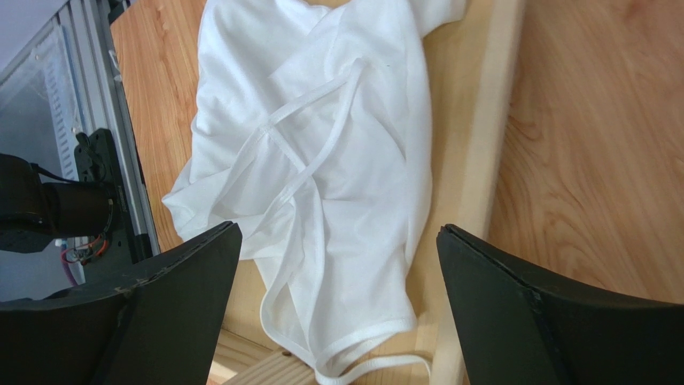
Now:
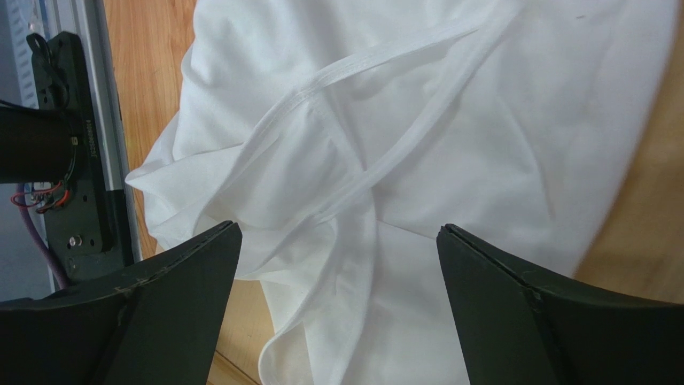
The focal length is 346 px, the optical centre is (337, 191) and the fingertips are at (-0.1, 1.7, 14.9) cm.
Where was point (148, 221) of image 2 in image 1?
[176, 226]
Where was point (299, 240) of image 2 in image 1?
[274, 218]
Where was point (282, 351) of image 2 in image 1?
[277, 310]
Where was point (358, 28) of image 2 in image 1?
[290, 89]
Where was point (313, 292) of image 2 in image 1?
[287, 252]
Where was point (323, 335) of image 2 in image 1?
[300, 284]
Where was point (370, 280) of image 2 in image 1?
[322, 237]
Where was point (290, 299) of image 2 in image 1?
[275, 265]
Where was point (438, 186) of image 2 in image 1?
[352, 169]
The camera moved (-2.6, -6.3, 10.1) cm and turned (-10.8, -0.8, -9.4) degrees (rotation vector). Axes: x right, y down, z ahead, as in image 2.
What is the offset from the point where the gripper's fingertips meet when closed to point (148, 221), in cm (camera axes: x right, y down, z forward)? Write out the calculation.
Same point in image 1: (176, 226)
Lens distortion: small
Corrected for the turn = (176, 226) rotated by (10.8, 0.8, 9.4) degrees = (183, 134)
Disparity in y = 134 - 221 = -87 px
Pixels from centre = 134 - 191 = -57 px
Depth = (focal length * move down - pixels from centre * move ahead) / disparity = (346 * (-6.3) - (-57) * 10.1) / (-87) = (-2179.8 - (-575.7)) / (-87) = -1604.1 / (-87) = 18.4 cm
Right of the camera = (x - centre x) * depth / focal length = (148 - 337) * 18.4 / 346 = -10.1 cm
Down from the camera = (y - centre y) * depth / focal length = (221 - 191) * 18.4 / 346 = 1.6 cm
Offset = (right, down, depth) - fingertips = (-10.1, 1.6, 18.4) - (-0.1, 1.7, 14.9) = (-10.0, -0.1, 3.5) cm
Would closing now pinch that exact spot? no
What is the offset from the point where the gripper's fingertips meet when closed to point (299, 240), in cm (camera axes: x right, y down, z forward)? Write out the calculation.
Same point in image 1: (274, 218)
Lens distortion: small
Corrected for the turn = (274, 218) rotated by (10.8, 0.8, 9.4) degrees = (280, 143)
Disparity in y = 143 - 240 = -97 px
Pixels from centre = 143 - 191 = -48 px
Depth = (focal length * move down - pixels from centre * move ahead) / disparity = (346 * (-6.3) - (-48) * 10.1) / (-97) = (-2179.8 - (-484.8)) / (-97) = -1695 / (-97) = 17.5 cm
Right of the camera = (x - centre x) * depth / focal length = (299 - 337) * 17.5 / 346 = -1.9 cm
Down from the camera = (y - centre y) * depth / focal length = (240 - 191) * 17.5 / 346 = 2.5 cm
Offset = (right, down, depth) - fingertips = (-1.9, 2.5, 17.5) - (-0.1, 1.7, 14.9) = (-1.8, 0.8, 2.6) cm
Would closing now pinch that exact spot? no
